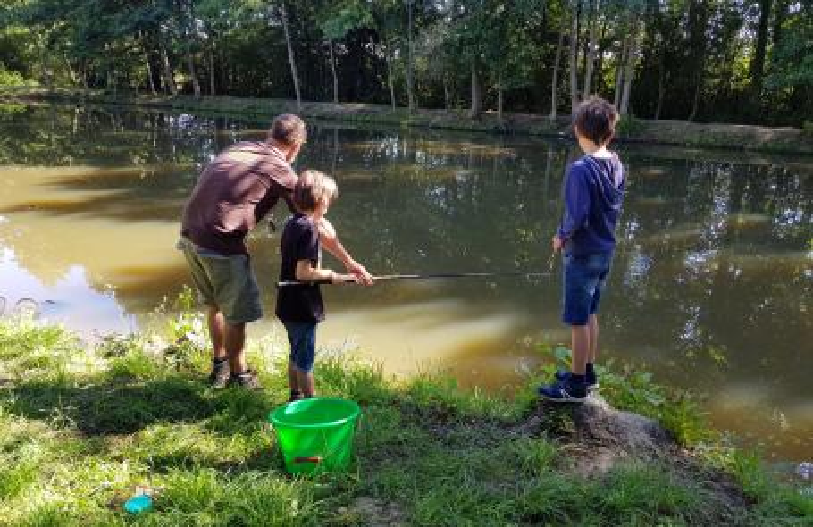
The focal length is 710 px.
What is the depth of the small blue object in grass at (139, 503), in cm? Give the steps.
Edges: (123, 508), (152, 499)
True span ≈ 12.7 cm
Span in pixels = sqrt((152 - 123)^2 + (508 - 499)^2) = 30 px
Depth = focal length * true span / span in pixels = 710 * 12.7 / 30 = 300.6 cm
